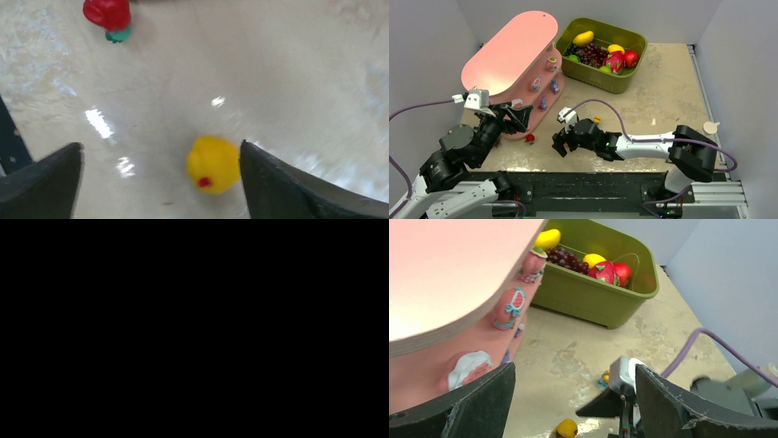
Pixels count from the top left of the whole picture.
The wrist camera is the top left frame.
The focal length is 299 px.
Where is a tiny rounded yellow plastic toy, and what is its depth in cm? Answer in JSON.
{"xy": [214, 164], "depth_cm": 18.3}
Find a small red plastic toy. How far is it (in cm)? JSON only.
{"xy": [109, 11], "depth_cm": 22.6}
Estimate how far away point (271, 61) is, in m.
0.243
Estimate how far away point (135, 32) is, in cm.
26.9
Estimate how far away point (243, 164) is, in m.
0.141
